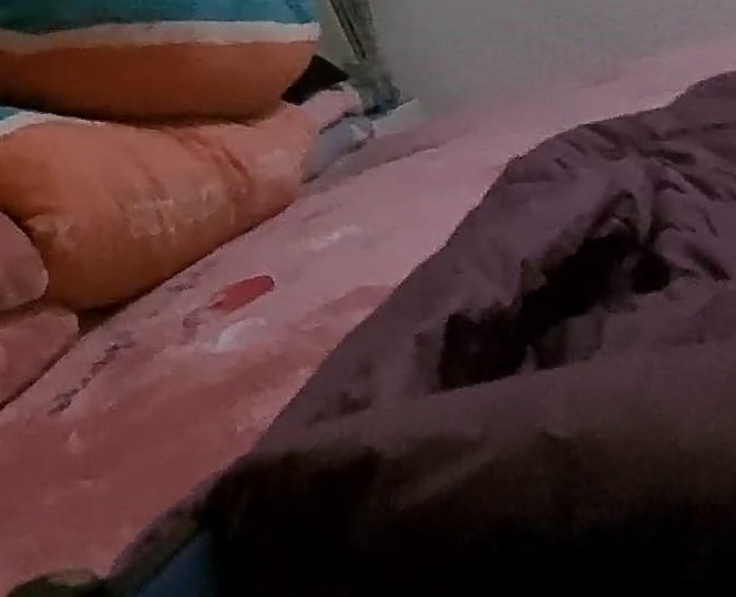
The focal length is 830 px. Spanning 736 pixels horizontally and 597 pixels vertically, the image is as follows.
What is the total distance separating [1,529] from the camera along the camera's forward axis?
0.424m

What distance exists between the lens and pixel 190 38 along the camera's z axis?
88.1cm

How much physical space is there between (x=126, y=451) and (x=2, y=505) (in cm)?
8.8

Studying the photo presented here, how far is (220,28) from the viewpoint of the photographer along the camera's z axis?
92.6cm

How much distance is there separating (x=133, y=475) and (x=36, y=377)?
13.66 inches

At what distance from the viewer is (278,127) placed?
1.139 meters

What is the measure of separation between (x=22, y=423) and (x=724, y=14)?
2275 mm

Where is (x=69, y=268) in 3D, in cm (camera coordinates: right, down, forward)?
(-27.6, -2.9, 74.1)

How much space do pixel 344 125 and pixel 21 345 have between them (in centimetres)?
107.0

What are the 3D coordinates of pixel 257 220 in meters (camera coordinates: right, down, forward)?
(-0.139, -0.098, 1.053)

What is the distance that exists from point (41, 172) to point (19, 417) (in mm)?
225

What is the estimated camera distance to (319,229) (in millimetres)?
859

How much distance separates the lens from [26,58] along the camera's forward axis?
2.409 ft

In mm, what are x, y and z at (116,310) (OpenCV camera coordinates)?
(-266, 11, 862)

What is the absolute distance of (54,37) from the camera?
0.739 m

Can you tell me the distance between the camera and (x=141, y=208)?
82.4 cm

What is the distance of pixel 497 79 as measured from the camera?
2.490m
